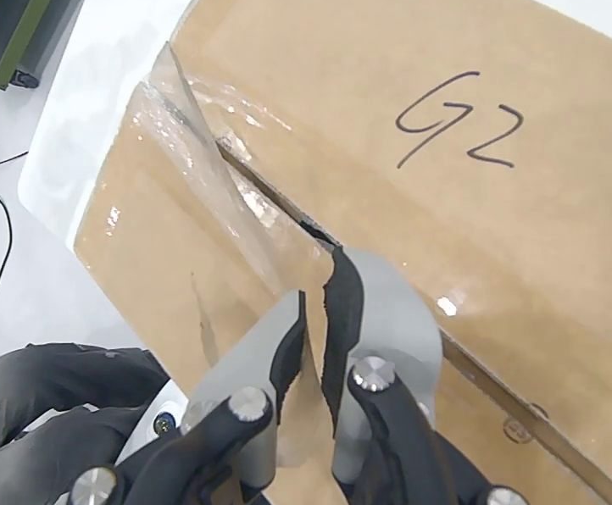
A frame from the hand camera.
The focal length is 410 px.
how far away is point (427, 480) from point (196, 47)
I need it in cm.
22.5 centimeters
Okay, how far behind point (536, 36) does point (25, 337) sit? I need it in cm.
124.8 centimeters
I need to know which is nearer the camera, point (196, 47) or point (514, 1).
point (514, 1)
Next, the distance between point (514, 1) and point (49, 191). I need it in cm.
55.7 centimeters
Find the distance between point (524, 173) and the camera. I need it in cm.
15.2 centimeters
Is the separation between point (427, 480) and the camera under 10 centimeters?
yes
Under 100 centimeters from the camera, point (49, 191)?
yes
